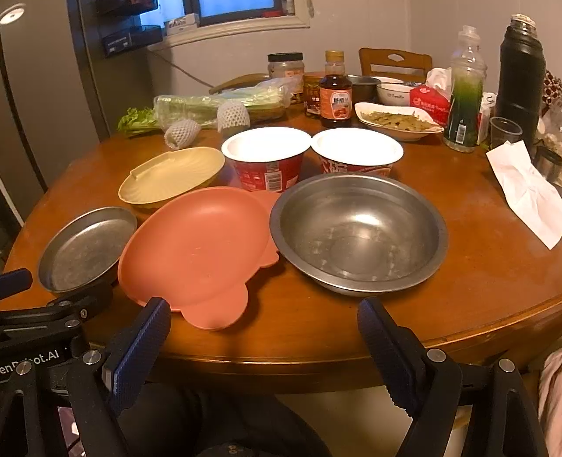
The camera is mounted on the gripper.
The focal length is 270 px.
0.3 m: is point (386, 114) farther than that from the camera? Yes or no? yes
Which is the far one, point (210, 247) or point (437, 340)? point (210, 247)
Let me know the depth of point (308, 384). 0.18 m
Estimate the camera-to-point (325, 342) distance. 0.18 m
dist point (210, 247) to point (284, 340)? 0.11 m
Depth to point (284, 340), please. 0.18 m
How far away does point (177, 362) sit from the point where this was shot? 0.17 m
